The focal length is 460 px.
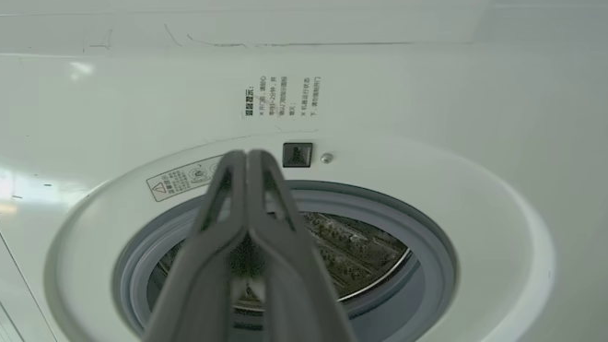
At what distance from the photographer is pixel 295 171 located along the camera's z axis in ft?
1.167

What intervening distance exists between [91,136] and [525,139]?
0.968 ft

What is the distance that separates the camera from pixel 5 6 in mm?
283

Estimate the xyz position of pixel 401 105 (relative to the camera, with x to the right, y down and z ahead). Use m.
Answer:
(0.061, -0.042, 0.298)

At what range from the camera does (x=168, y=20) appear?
0.279 m

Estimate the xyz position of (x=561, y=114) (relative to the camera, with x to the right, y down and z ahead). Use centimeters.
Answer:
(16.8, -3.8, 31.9)

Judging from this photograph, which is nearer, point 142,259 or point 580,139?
point 580,139

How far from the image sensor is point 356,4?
0.312 metres

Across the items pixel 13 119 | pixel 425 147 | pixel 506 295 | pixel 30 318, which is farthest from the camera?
pixel 506 295

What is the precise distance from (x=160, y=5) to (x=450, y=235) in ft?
1.028

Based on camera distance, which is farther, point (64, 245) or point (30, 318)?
point (30, 318)

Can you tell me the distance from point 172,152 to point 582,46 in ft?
0.866

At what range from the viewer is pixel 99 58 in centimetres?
25.2

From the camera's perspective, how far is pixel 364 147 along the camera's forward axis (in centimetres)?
34.2

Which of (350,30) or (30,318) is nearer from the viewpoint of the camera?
(350,30)

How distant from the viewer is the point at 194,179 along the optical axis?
350 mm

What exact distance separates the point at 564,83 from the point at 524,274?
237 mm

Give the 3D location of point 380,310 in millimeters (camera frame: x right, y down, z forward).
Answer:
(92, 171, 592)

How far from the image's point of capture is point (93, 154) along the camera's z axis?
11.74 inches

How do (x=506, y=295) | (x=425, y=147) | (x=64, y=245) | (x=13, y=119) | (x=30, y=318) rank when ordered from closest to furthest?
(x=13, y=119)
(x=425, y=147)
(x=64, y=245)
(x=30, y=318)
(x=506, y=295)

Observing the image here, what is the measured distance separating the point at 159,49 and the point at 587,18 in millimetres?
273

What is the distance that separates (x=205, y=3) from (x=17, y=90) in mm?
136

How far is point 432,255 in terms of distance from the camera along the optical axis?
43.8 cm
